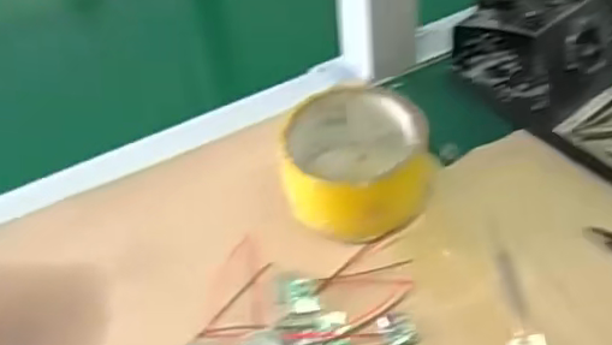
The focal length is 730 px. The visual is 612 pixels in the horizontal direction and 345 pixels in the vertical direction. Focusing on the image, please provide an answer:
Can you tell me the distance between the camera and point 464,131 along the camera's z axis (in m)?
0.53

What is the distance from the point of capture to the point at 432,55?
1.772ft

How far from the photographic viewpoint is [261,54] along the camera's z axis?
100.9 cm

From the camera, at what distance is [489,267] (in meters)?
0.41

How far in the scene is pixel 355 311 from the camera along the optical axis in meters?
0.39

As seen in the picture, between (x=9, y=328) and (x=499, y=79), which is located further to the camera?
(x=499, y=79)

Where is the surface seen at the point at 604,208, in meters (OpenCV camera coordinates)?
(0.179, 0.022, 0.426)

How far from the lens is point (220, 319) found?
0.39 m

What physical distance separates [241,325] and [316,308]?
4.2 centimetres

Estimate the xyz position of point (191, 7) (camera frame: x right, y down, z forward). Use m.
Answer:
(-0.144, -0.209, 0.961)

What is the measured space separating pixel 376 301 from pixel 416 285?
25mm

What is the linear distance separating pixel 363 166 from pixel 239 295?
0.408ft

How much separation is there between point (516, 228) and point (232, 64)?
2.127ft

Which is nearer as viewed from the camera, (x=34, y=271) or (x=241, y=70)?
(x=34, y=271)

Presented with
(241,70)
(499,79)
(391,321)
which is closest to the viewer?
(391,321)

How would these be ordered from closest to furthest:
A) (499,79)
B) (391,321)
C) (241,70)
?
(391,321) < (499,79) < (241,70)

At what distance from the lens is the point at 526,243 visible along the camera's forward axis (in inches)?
16.39

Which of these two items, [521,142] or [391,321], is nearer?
[391,321]

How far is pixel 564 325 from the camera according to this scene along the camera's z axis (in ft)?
1.24

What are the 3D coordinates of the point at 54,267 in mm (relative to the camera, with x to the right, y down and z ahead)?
(-147, 56, 437)

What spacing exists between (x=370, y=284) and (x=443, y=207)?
0.237 feet

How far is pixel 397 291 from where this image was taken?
0.40 m
